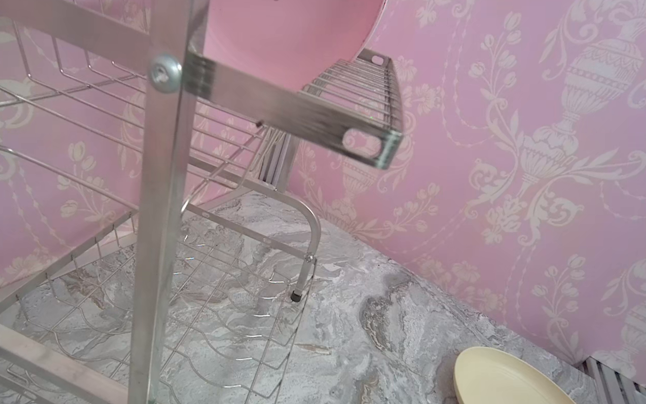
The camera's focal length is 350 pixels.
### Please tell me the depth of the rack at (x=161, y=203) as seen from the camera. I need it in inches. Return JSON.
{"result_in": 5}

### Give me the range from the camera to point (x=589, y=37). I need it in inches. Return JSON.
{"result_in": 23}

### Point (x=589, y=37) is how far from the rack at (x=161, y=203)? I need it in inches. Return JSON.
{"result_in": 27}

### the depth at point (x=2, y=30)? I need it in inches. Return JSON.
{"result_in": 12}

